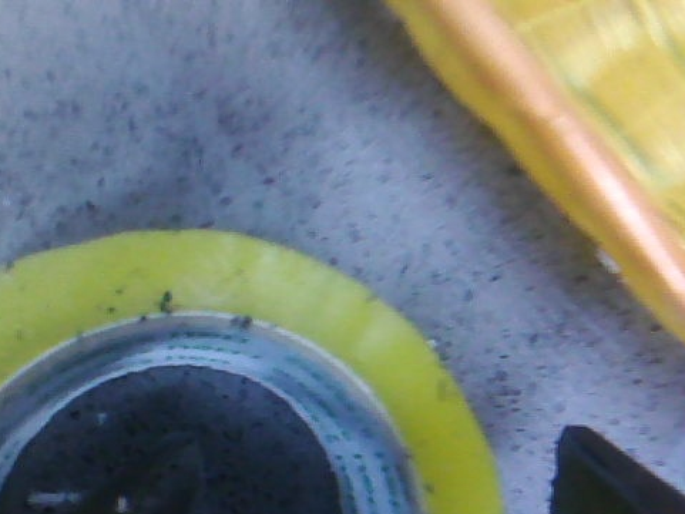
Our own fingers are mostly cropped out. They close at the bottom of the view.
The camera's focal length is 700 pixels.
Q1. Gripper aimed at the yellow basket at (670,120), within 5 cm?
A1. no

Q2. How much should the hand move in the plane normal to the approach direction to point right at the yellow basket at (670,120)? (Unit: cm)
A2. The gripper should go 8.9 cm right and 5.2 cm up.

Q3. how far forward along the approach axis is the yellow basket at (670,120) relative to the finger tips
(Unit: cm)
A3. The yellow basket at (670,120): 12.0 cm.

